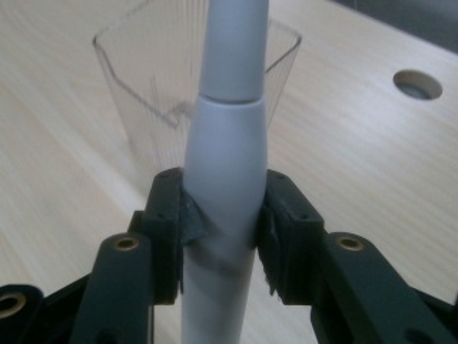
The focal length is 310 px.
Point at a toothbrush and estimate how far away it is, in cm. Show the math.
Pixel: (225, 154)
Endpoints: (185, 171), (266, 172)
Span in pixels = √((266 - 185)² + (172 - 171)²) = 81 px
True span ≈ 2.3 cm
Depth = focal length × true span / span in pixels = 310 × 2.3 / 81 = 8.8 cm
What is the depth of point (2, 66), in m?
0.362
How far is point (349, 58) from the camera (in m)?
0.364
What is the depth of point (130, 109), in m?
0.229
